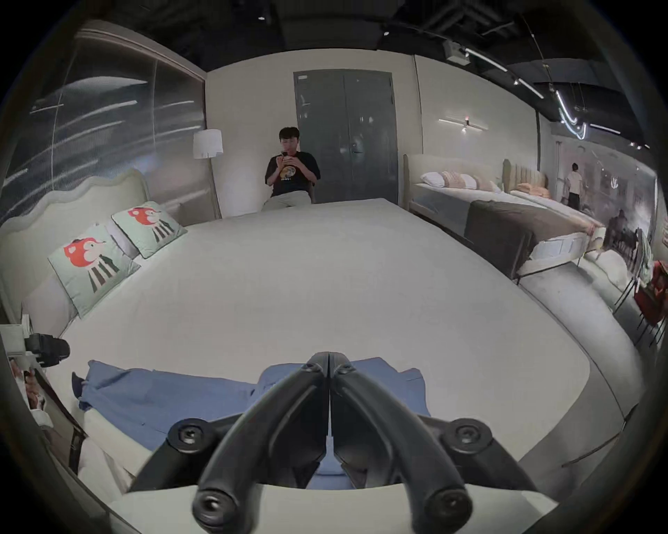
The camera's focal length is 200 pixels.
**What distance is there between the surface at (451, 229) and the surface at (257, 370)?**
2.15 m.

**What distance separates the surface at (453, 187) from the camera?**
2.25 m.

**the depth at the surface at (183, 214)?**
1.78 m.

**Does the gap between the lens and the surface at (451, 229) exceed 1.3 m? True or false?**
True.

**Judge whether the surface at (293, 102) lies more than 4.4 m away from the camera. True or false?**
False.

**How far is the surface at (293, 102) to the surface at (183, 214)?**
2.09 m.

